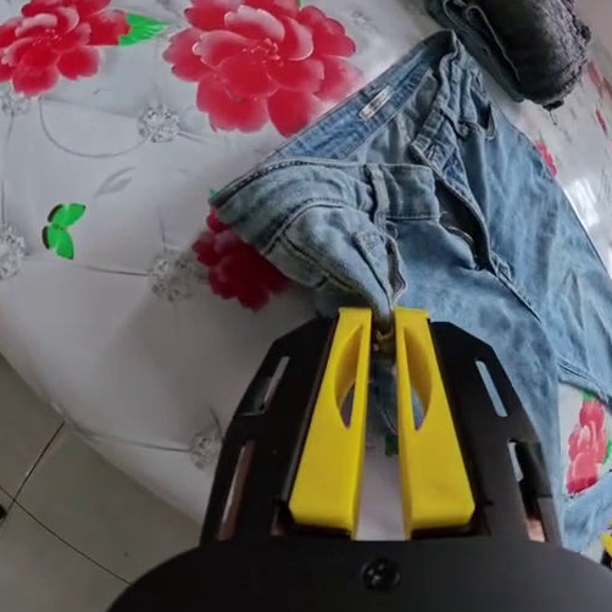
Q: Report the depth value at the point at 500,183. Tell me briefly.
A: Roughly 14 inches.
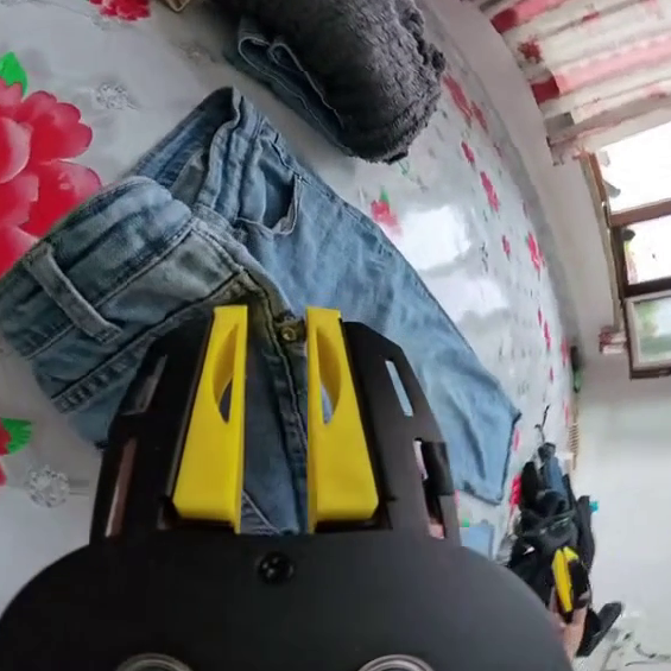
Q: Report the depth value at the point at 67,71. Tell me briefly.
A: Roughly 6 inches.
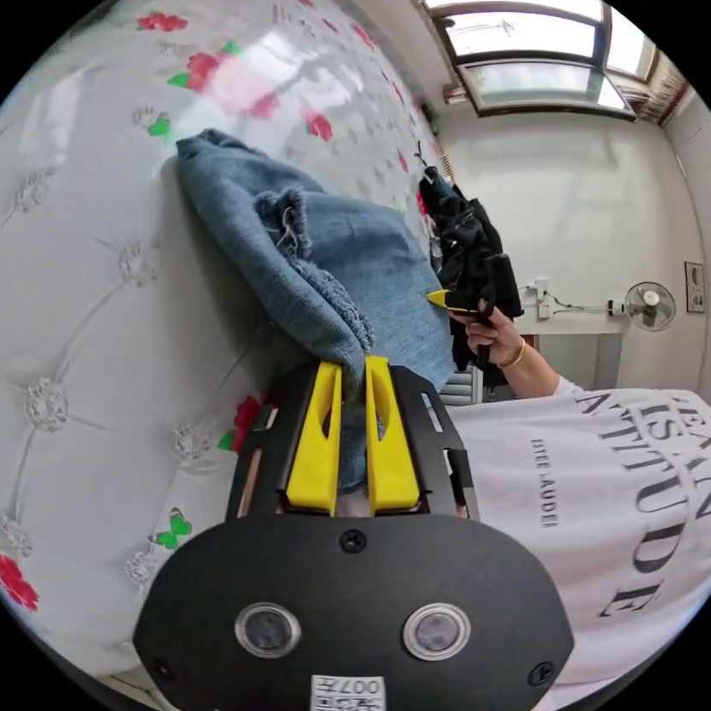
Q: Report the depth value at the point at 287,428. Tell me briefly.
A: Roughly 3 inches.
